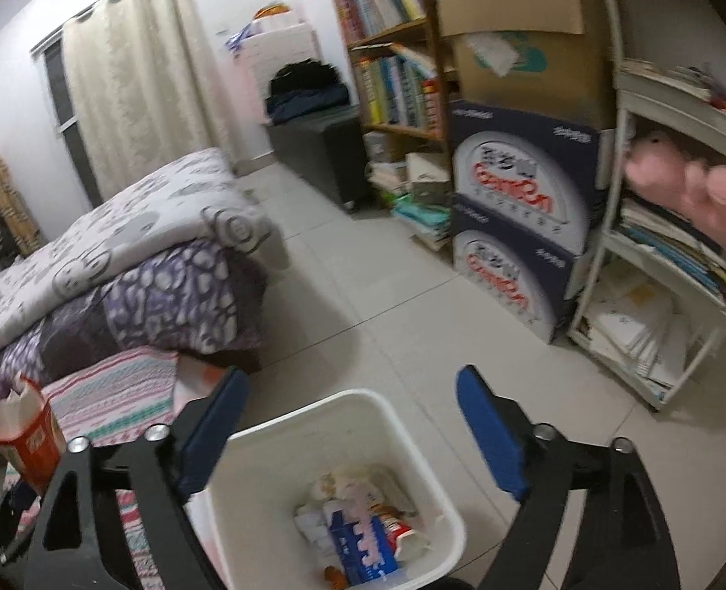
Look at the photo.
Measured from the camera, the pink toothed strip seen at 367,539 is 34.4 centimetres away.
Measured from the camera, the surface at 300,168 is 158.9 centimetres away.
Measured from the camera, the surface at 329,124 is 102.5 centimetres away.
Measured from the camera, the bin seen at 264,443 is 31.2 centimetres away.
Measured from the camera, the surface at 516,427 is 7.6 centimetres away.
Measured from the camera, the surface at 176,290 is 47.8 centimetres away.
